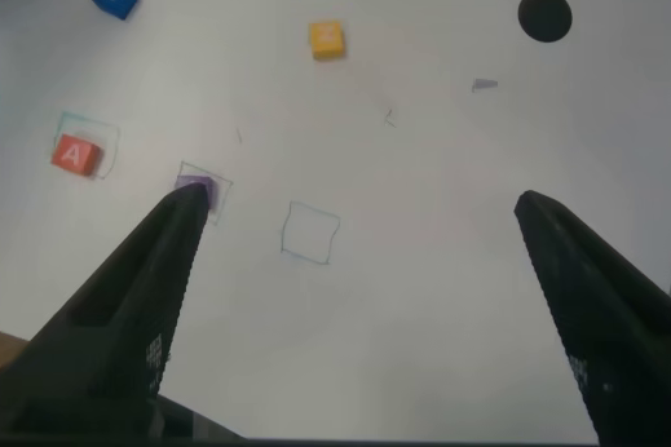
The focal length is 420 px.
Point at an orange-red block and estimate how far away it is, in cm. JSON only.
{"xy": [75, 156], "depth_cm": 37.9}
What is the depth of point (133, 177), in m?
0.396
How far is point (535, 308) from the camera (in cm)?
40.9
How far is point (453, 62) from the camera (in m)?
0.428
